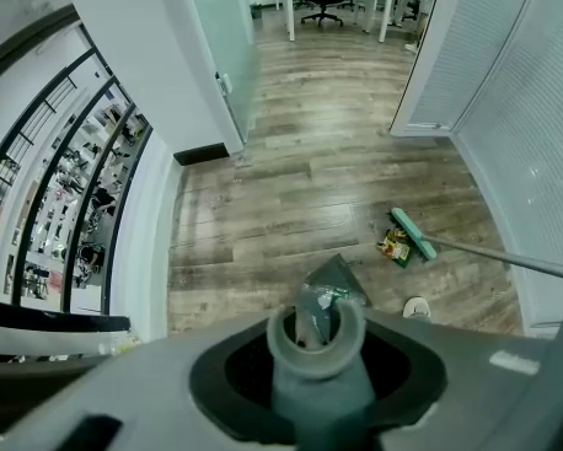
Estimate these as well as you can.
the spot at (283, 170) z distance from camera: 90 centimetres.
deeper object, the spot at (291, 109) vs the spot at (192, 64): The spot at (291, 109).
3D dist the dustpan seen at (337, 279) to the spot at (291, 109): 105 centimetres.
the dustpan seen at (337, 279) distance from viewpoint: 66 centimetres.
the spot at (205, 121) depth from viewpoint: 78 centimetres.
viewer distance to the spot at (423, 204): 73 centimetres.
